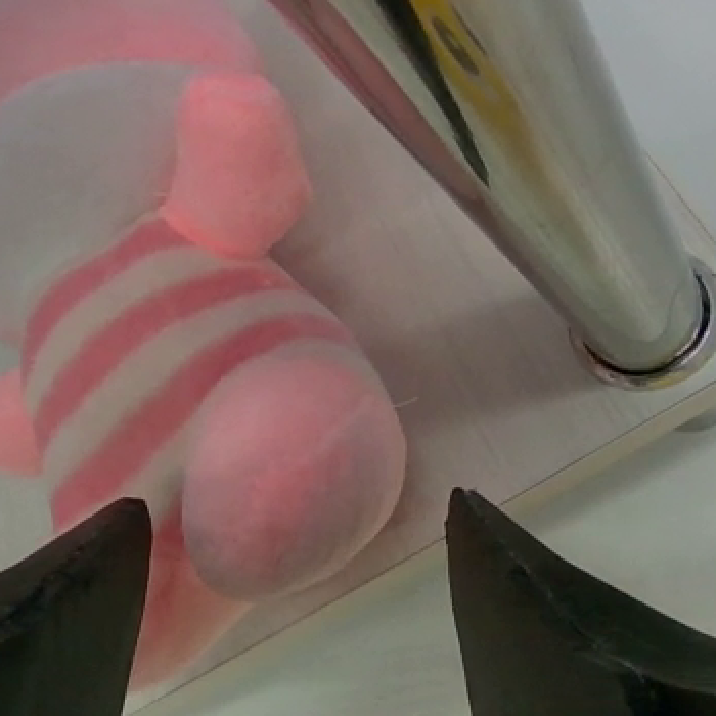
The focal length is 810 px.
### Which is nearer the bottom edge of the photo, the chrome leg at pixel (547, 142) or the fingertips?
The fingertips are nearer the bottom of the photo than the chrome leg at pixel (547, 142).

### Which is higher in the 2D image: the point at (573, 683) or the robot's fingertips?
In the 2D image, the robot's fingertips appear higher than the point at (573, 683).

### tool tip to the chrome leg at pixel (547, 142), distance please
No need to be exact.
My estimate: 8 centimetres.

